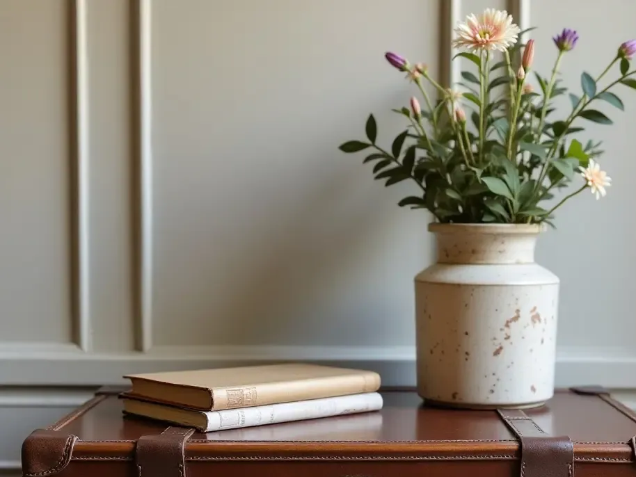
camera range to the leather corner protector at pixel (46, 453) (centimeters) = 123
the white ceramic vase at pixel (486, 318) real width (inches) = 6
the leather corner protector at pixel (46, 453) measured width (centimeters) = 6
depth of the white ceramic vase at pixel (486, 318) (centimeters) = 138
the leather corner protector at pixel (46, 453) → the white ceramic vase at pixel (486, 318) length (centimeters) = 46
